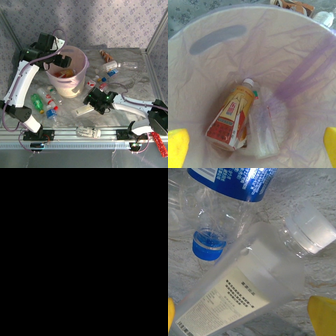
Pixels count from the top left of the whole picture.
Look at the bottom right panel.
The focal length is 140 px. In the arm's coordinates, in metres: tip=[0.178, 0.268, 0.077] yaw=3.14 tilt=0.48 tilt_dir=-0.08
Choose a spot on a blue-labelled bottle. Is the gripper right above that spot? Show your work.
Blue-labelled bottle: at (232, 182)
Going straight down, the gripper lands at: (243, 300)
Gap right in the image ≈ -0.008 m
Gap up in the image ≈ 0.075 m
Image right, in the arm's axes = (cos(yaw), sin(yaw)) = (cos(3.14), sin(3.14)) = (-1.000, 0.002)
Image up, in the arm's axes = (-sin(yaw), cos(yaw)) = (-0.002, -1.000)
Move = gap right × image right + gap up × image up = -0.008 × (-1.000, 0.002) + 0.075 × (-0.002, -1.000) = (0.008, -0.075) m
New position = tip + move = (0.178, 0.268) + (0.008, -0.075) = (0.186, 0.193) m
Distance to move = √(0.008² + (-0.075)²) = 0.075 m
Lined up (within 0.02 m)? 0.075 ≥ 0.02, so no
